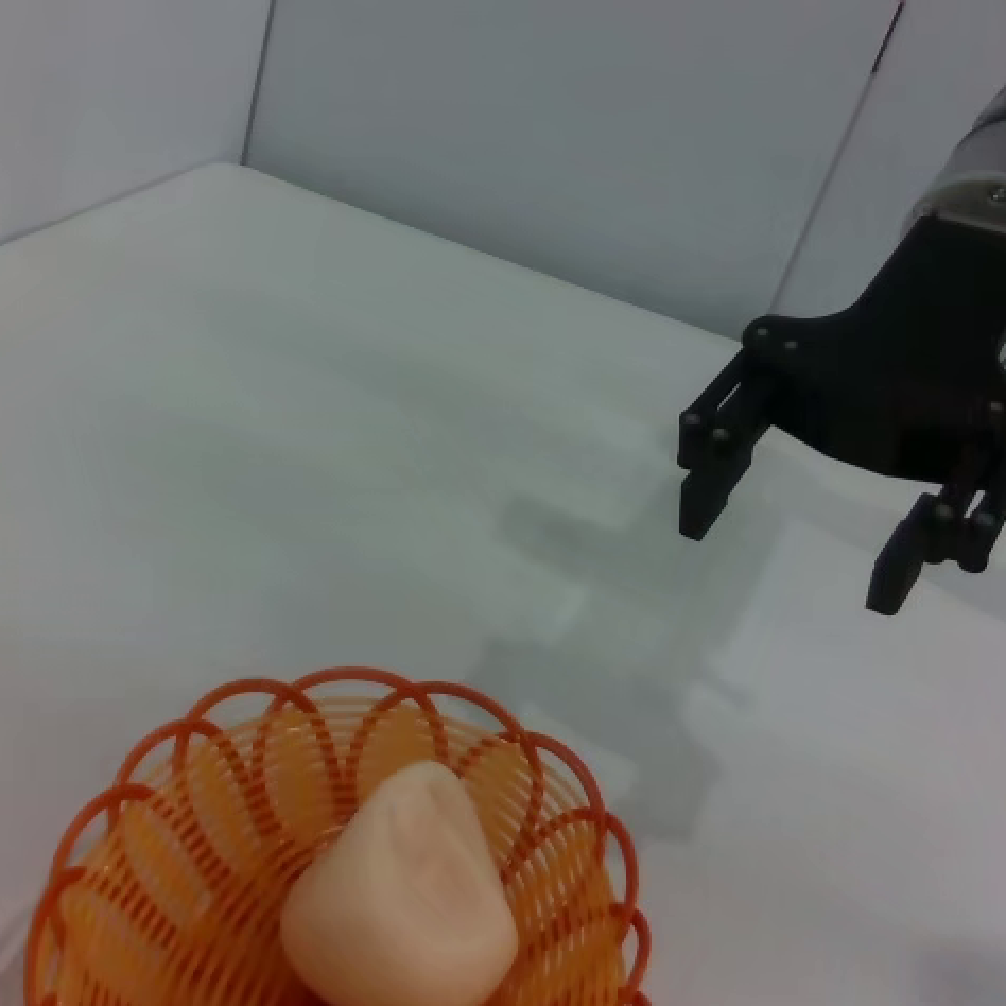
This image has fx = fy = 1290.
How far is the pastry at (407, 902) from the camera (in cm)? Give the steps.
Actual size: about 5.0 cm
Edge pixels: (336, 842), (500, 982)
Apparent size = sqrt((500 - 336)^2 + (982 - 842)^2) = 216 px
Distance from the camera = focal length * actual size / apparent size = 1290 * 5.0 / 216 = 29.9 cm
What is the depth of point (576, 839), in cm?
34.5
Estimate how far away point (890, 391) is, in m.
0.384
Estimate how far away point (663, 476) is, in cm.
66.0
